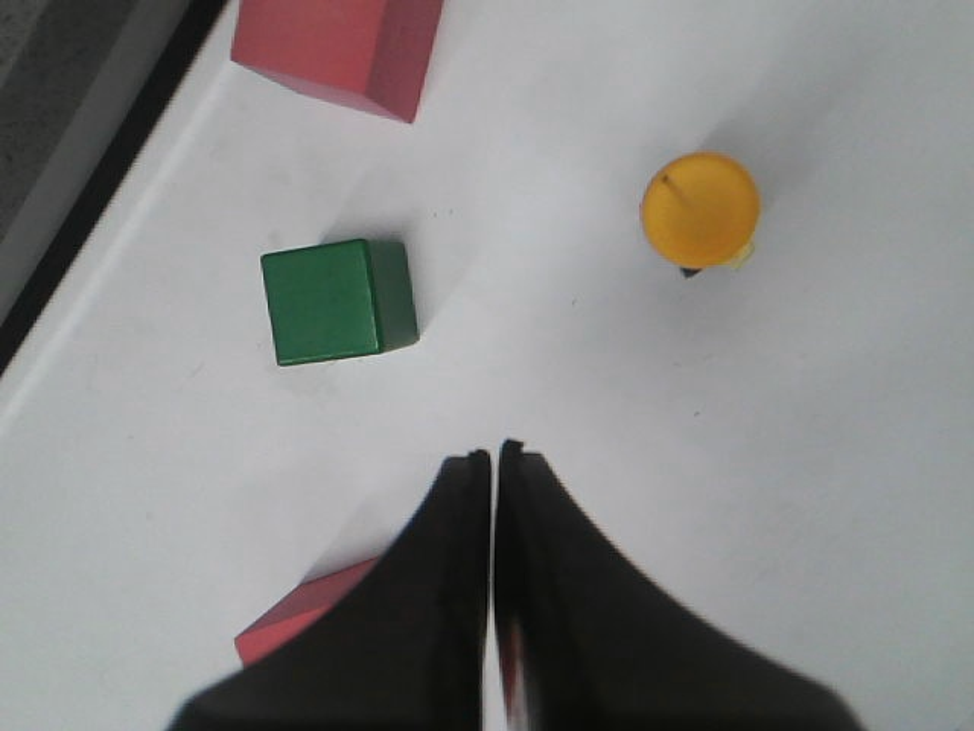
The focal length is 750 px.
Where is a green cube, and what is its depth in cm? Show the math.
Location: (340, 297)
Endpoints: (270, 311), (411, 289)
Size in the image = sqrt((411 - 270)^2 + (311 - 289)^2) = 143 px
Physical size: about 6.3 cm
Distance from the camera = focal length * physical size / size in the image = 750 * 6.3 / 143 = 33.0 cm
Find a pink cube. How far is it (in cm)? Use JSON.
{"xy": [356, 54], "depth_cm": 28.5}
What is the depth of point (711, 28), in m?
0.311
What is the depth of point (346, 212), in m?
0.356
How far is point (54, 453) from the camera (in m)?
0.405
